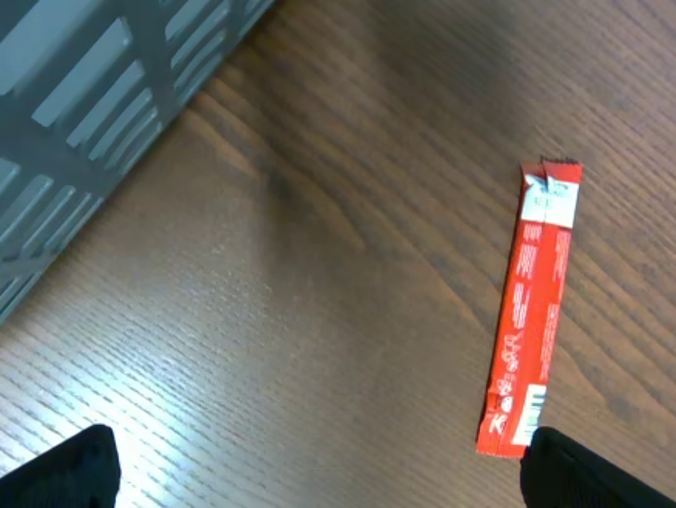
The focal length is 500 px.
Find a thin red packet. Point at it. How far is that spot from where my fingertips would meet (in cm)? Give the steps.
Where the fingertips would meet: at (312, 455), depth ≈ 9.5 cm
Thin red packet: at (551, 178), depth ≈ 26.3 cm
Ahead = object depth − fingertip depth = 26.3 − 9.5 = 16.8 cm
Right of the fingertips ≈ 12.5 cm
Down from the fingertips ≈ -8.6 cm
Distance = √(ahead² + right² + down²) = √(16.8² + 12.5² + (-8.6)²) = 22.6 cm
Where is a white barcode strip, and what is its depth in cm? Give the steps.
Location: (537, 391)
Edges: (522, 443), (538, 385)
Span in the image = √((538 − 522)² + (443 − 385)²) = 60 px
Actual span ≈ 3.2 cm
Depth = focal length × actual span ÷ span in the image = 500 × 3.2 ÷ 60 = 26.7 cm
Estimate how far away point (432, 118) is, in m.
0.260
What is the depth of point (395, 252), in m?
0.258
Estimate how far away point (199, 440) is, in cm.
24.5
